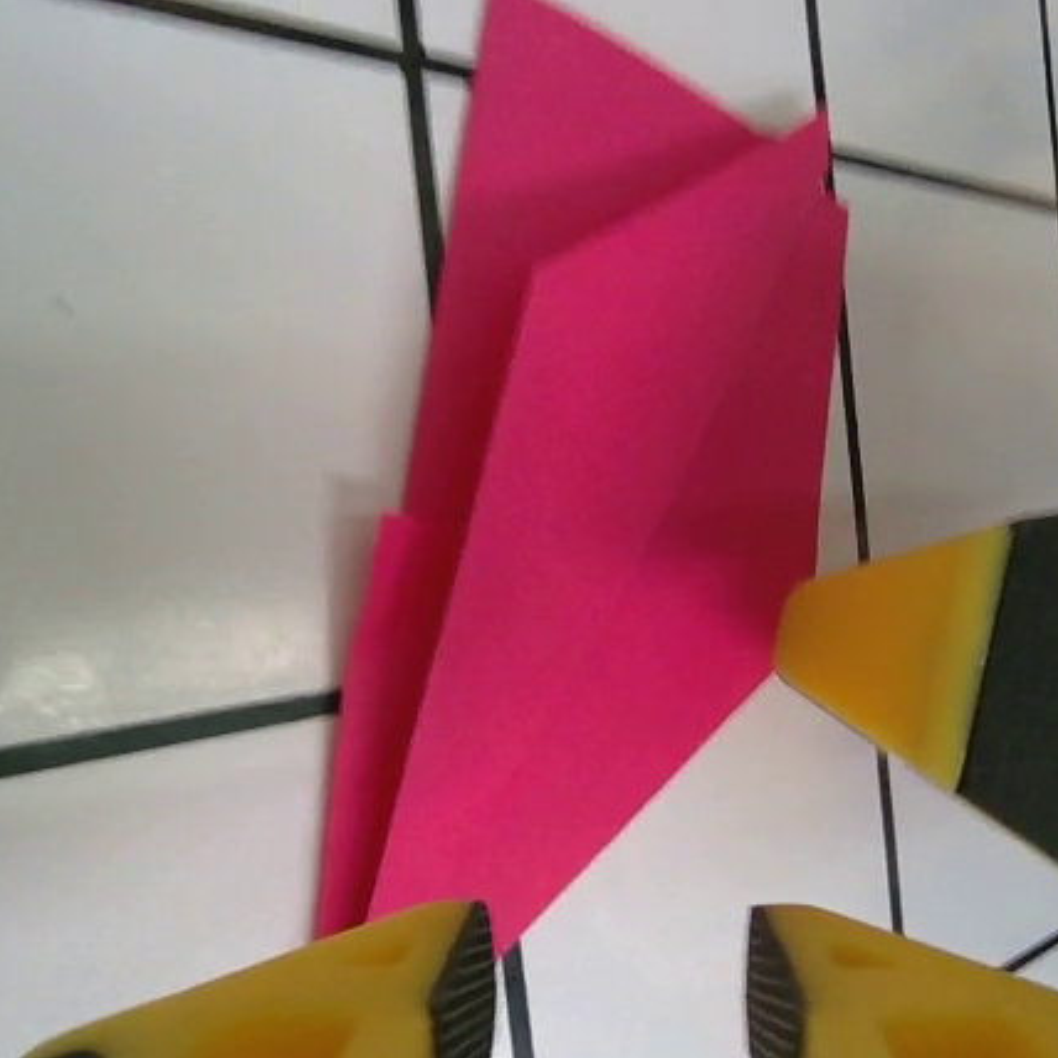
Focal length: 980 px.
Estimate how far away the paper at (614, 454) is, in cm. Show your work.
Physical span ≈ 16.2 cm
Edge pixels: (510, 943), (692, 92)
Span in pixels = sqrt((692 - 510)^2 + (943 - 92)^2) = 870 px
Distance from the camera = focal length * physical span / span in pixels = 980 * 16.2 / 870 = 18.2 cm
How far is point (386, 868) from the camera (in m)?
0.147
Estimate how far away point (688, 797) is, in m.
0.187
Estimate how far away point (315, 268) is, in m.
0.146
